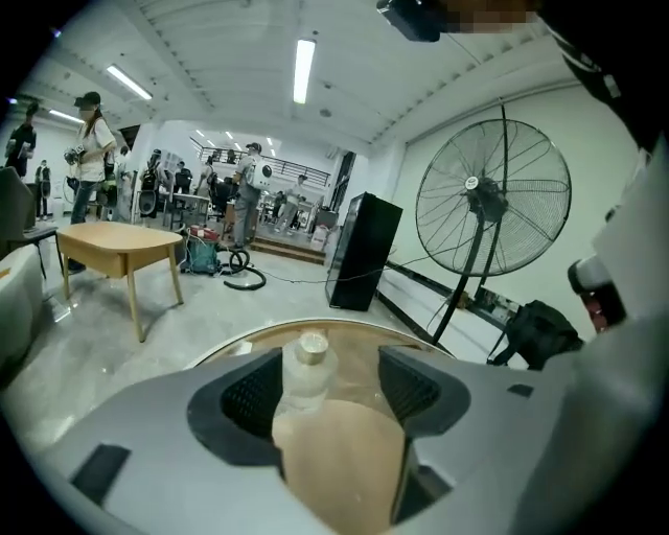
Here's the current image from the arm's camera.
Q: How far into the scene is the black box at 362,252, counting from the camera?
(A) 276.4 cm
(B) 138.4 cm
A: (B)
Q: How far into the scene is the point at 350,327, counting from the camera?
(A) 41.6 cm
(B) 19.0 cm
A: (A)
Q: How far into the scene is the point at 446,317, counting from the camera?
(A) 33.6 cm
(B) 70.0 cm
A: (B)
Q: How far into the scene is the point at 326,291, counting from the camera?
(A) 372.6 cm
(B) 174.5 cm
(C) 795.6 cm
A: (B)
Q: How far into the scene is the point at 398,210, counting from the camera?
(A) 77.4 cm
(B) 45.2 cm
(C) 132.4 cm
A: (C)
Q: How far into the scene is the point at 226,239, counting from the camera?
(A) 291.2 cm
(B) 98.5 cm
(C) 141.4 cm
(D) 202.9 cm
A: (A)
